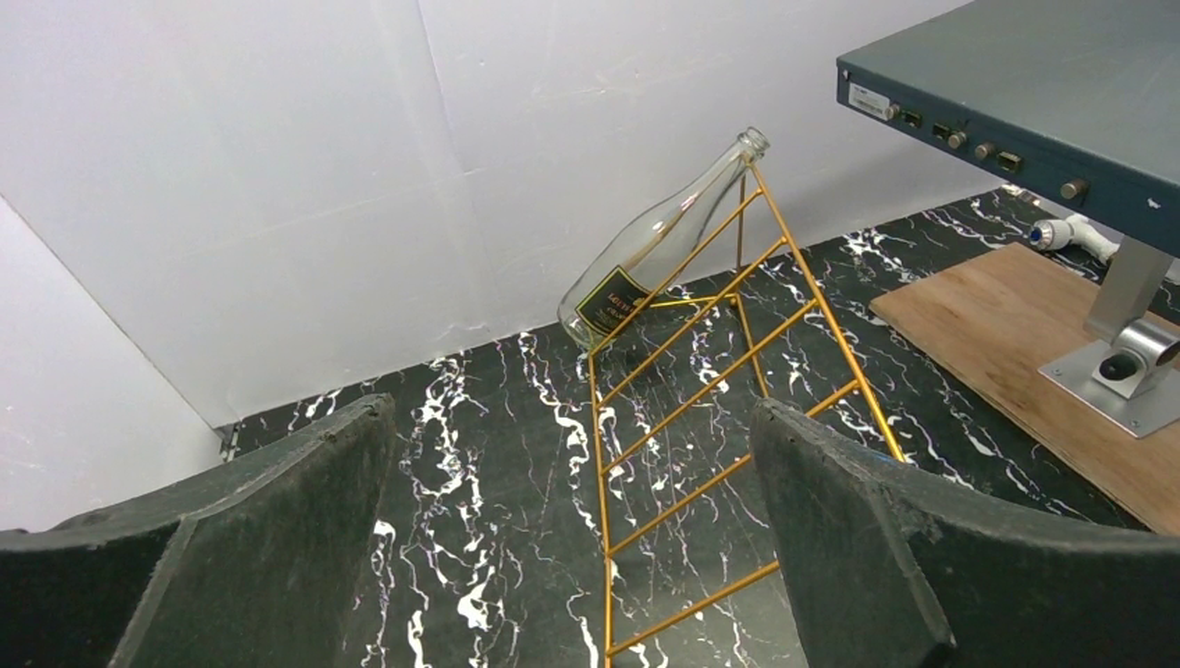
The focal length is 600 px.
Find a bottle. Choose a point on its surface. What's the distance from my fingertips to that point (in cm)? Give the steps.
Where the fingertips would meet: at (569, 411), depth ≈ 14.9 cm
Bottle: at (657, 240), depth ≈ 64.4 cm
Forward = object depth - fingertip depth = 64.4 - 14.9 = 49.5 cm
Right of the fingertips ≈ 8.6 cm
Down from the fingertips ≈ -12.4 cm
Total distance = √(forward² + right² + down²) = √(49.5² + 8.6² + (-12.4)²) = 51.7 cm
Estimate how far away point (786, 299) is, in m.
0.764
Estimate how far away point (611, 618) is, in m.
0.504
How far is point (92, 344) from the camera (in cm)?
61.1
